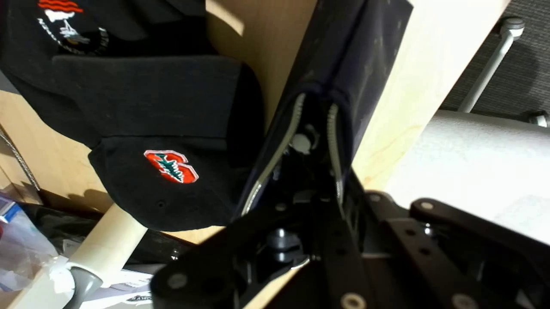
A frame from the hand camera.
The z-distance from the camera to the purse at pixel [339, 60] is 137 mm.
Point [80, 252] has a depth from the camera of 428 mm.
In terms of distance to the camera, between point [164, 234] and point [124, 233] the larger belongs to point [164, 234].
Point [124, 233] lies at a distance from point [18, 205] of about 246 mm.
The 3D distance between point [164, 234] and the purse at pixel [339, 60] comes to 490 mm.
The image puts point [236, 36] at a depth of 250 mm.
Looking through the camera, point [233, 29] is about 247 mm away.
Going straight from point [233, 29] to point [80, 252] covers 375 mm.
